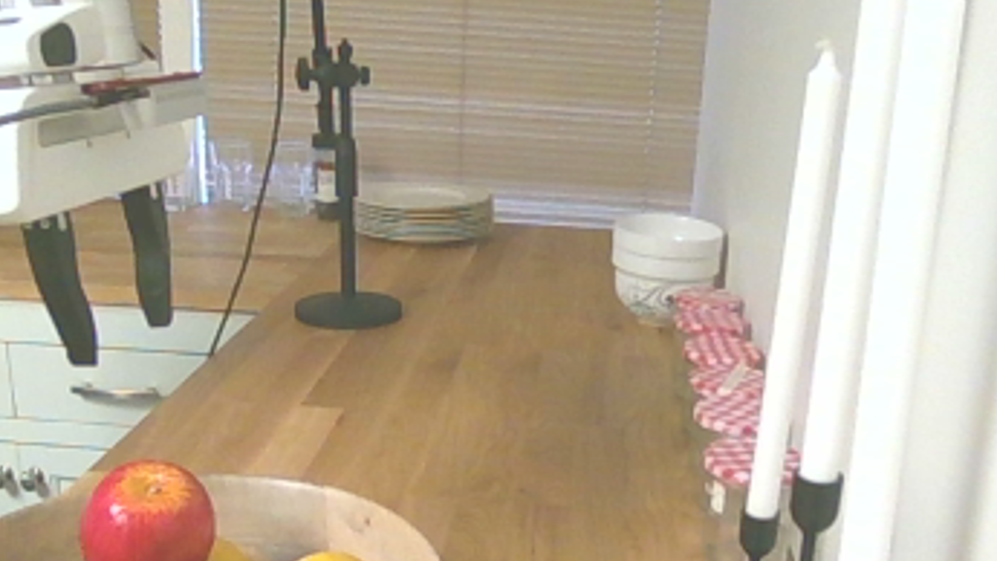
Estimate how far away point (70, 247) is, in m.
0.679
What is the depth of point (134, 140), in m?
0.733
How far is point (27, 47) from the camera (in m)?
0.612
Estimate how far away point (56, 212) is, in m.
0.666
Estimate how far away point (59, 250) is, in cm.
66.9
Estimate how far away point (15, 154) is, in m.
0.617
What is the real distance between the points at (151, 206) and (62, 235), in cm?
10.0
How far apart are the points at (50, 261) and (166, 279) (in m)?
0.113
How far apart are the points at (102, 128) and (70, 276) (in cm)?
9.6
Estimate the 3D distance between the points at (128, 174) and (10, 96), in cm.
11.9
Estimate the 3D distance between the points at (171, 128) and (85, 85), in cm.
10.2
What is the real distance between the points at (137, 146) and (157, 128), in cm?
2.9
